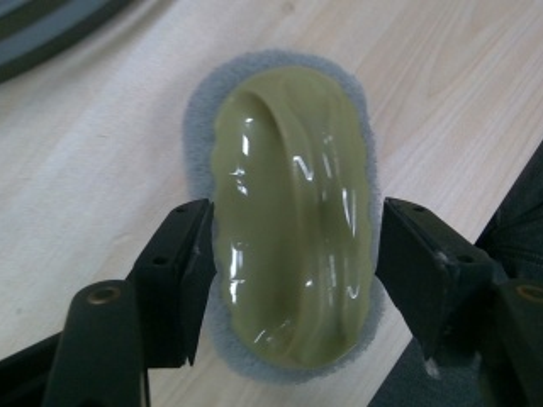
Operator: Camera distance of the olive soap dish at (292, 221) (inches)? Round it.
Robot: Approximately 5 inches
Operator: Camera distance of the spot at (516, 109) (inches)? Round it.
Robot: Approximately 8 inches
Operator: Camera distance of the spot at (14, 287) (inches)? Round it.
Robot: Approximately 6 inches
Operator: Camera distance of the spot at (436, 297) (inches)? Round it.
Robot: Approximately 3 inches
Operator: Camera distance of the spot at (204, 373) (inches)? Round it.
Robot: Approximately 7 inches
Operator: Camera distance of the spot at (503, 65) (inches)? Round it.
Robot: Approximately 8 inches
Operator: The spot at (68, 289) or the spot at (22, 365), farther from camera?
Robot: The spot at (68, 289)
